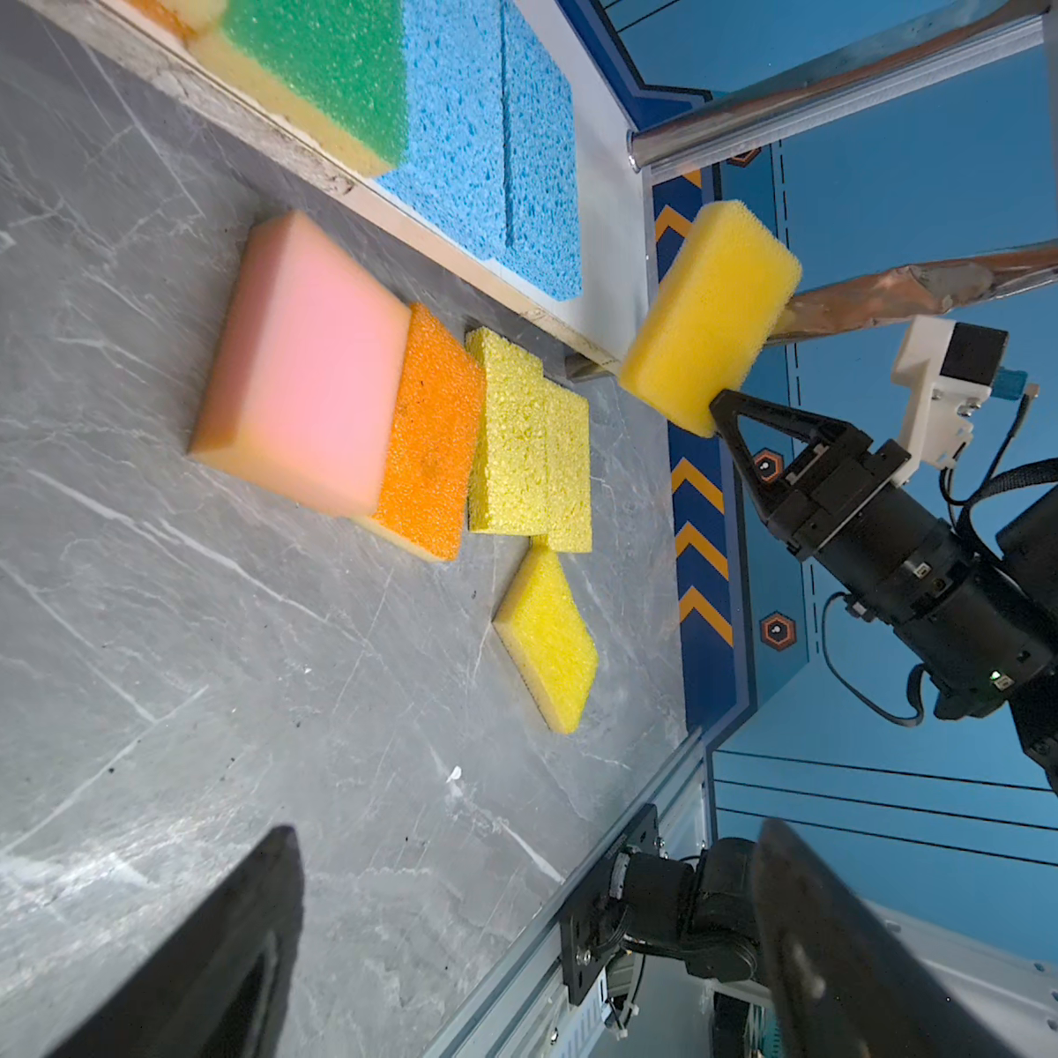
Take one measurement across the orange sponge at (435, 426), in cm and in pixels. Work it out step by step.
Actual size ≈ 11.6 cm
Edge pixels: (404, 547), (457, 342)
Apparent size = √((457 − 404)² + (547 − 342)²) = 212 px
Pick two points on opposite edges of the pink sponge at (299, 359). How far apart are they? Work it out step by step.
Actual size ≈ 7.4 cm
Edge pixels: (222, 337), (398, 387)
Apparent size = √((398 − 222)² + (387 − 337)²) = 183 px
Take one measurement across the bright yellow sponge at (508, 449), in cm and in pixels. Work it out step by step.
Actual size ≈ 12.2 cm
Edge pixels: (507, 340), (509, 535)
Apparent size = √((509 − 507)² + (535 − 340)²) = 195 px
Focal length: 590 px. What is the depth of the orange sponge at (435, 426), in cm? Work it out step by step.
Depth = focal length × actual size / apparent size = 590 × 11.6 / 212 = 32.3 cm
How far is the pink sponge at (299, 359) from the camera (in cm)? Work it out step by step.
Depth = focal length × actual size / apparent size = 590 × 7.4 / 183 = 23.9 cm
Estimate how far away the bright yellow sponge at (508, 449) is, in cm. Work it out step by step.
Depth = focal length × actual size / apparent size = 590 × 12.2 / 195 = 36.9 cm
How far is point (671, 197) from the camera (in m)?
0.822
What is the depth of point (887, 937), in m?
0.068
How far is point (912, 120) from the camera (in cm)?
68.4
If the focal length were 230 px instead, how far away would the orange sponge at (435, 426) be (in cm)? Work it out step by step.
Depth = focal length × actual size / apparent size = 230 × 11.6 / 212 = 12.6 cm
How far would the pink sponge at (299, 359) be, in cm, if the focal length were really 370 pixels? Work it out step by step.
Depth = focal length × actual size / apparent size = 370 × 7.4 / 183 = 15.0 cm
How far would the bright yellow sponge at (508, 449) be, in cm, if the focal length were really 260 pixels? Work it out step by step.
Depth = focal length × actual size / apparent size = 260 × 12.2 / 195 = 16.3 cm
